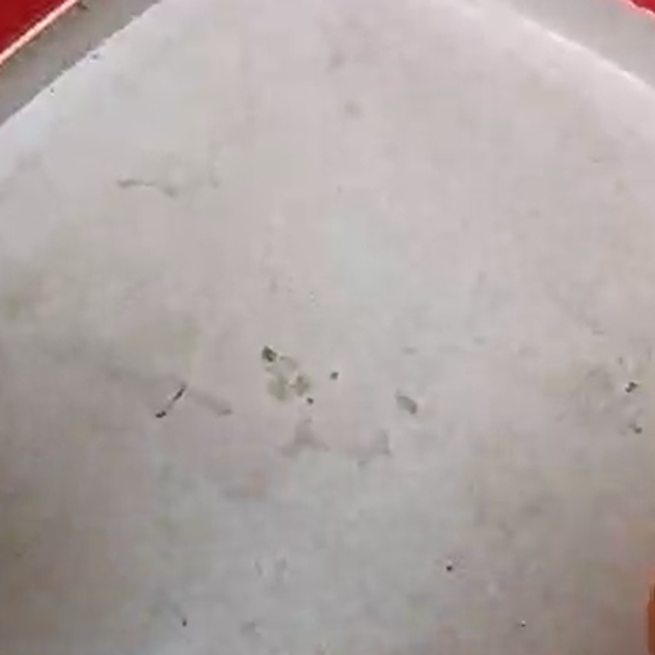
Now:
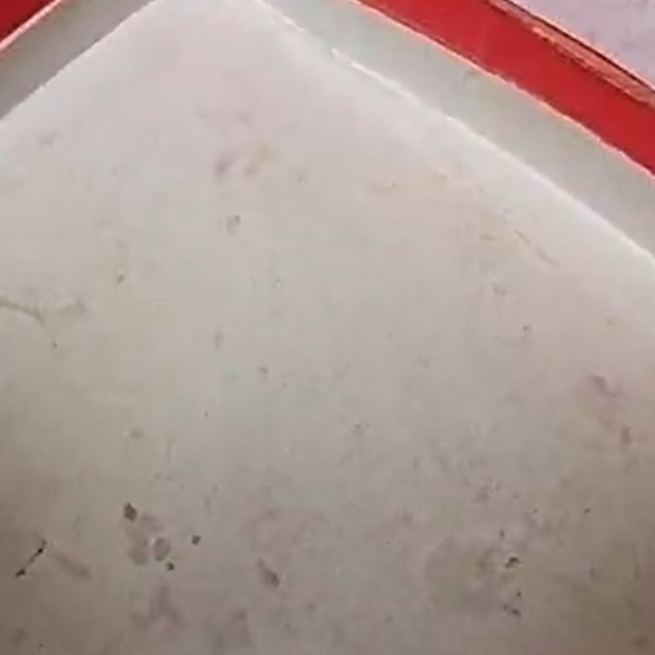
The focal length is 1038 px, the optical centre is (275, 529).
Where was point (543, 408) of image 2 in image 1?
[646, 256]
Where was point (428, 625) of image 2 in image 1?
[559, 441]
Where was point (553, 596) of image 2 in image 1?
out of view
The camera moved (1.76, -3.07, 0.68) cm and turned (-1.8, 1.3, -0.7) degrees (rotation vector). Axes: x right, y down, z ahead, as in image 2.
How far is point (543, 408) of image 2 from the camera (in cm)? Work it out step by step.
Same point in image 1: (646, 256)
Lens distortion: too large to triangulate
Estimated depth ≈ 15.0 cm
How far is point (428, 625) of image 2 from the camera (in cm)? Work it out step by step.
Same point in image 1: (559, 441)
Lens distortion: too large to triangulate
Estimated depth ≈ 14.3 cm
